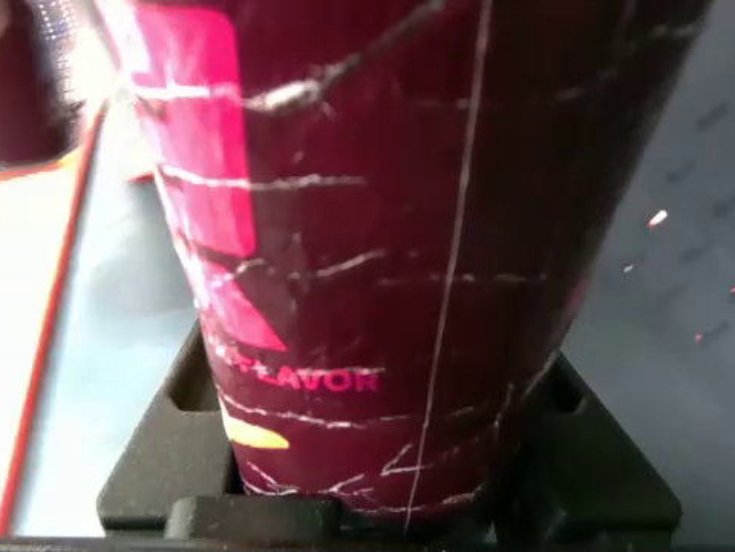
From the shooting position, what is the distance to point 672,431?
23.8 cm

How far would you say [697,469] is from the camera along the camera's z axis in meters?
0.225

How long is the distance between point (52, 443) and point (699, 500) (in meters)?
0.275

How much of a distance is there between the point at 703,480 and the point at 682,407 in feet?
0.115

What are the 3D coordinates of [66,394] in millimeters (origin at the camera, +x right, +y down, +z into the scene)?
(-144, 57, 226)

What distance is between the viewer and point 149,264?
0.292m

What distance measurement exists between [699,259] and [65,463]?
299mm

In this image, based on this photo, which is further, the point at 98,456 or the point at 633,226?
the point at 633,226

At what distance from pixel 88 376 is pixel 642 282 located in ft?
0.950

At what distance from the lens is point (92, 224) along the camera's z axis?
0.317 metres

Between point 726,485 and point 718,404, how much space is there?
37 millimetres

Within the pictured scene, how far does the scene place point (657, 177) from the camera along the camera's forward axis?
0.855 feet

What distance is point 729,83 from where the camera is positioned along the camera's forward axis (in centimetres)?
22.0

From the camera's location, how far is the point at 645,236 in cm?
27.2

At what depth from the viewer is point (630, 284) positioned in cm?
28.7

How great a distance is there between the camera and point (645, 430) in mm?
239

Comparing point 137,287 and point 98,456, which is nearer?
point 98,456

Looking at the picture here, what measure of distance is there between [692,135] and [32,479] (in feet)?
1.069

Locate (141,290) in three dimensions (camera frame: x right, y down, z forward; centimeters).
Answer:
(-13.0, 0.9, 27.6)

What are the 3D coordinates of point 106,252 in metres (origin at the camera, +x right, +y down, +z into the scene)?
(-0.162, -0.014, 0.297)
